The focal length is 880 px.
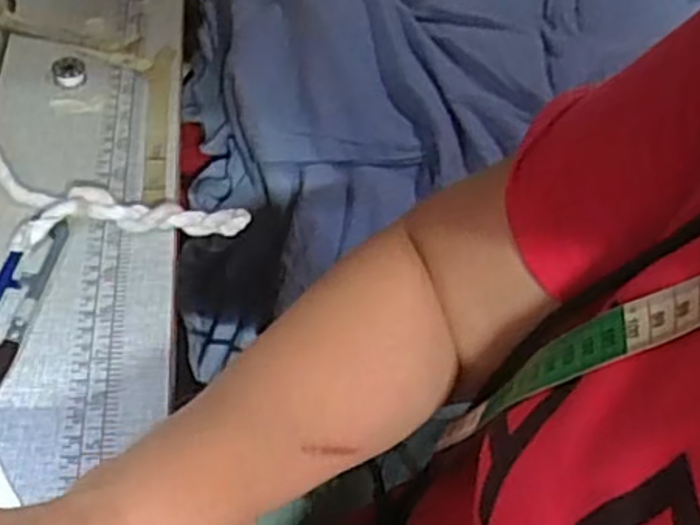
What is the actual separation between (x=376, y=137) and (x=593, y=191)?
1.037 feet

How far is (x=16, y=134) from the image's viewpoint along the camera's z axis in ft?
1.666

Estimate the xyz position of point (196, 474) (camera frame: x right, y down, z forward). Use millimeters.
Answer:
(-54, 75, 309)

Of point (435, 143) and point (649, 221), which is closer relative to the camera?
point (649, 221)

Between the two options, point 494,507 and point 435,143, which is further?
point 435,143

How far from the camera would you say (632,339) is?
0.974 ft

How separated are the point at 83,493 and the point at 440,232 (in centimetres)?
18.8

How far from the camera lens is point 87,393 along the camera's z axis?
407 mm

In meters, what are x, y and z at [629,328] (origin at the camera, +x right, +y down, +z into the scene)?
(0.093, 0.022, 0.299)

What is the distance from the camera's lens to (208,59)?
705 mm

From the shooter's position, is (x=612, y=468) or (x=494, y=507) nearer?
(x=612, y=468)

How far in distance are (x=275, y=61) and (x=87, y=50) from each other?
0.135 meters

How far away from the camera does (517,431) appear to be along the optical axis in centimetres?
33.2

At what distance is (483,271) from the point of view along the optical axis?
0.373m

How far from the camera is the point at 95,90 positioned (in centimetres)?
55.0

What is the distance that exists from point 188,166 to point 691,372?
54.8cm

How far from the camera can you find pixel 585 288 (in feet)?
1.115

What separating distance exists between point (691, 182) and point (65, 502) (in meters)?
0.233

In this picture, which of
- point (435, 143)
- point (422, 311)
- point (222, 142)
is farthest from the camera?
point (222, 142)

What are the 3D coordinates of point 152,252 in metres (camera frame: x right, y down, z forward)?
(-0.106, -0.005, 0.468)

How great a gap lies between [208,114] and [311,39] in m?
0.116

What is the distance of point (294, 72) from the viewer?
63.0 cm

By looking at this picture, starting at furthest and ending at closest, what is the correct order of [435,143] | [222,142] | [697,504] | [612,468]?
[222,142] → [435,143] → [612,468] → [697,504]
